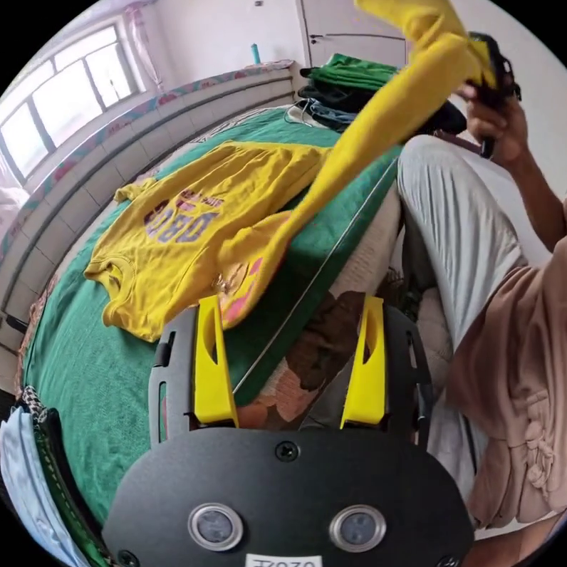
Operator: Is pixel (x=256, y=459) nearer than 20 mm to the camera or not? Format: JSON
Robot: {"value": false}
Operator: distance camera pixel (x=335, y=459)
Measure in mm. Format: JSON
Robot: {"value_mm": 40}
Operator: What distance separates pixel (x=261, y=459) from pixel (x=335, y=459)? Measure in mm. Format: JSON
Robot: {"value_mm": 21}
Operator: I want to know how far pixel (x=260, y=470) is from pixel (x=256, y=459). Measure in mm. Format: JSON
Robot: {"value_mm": 4}
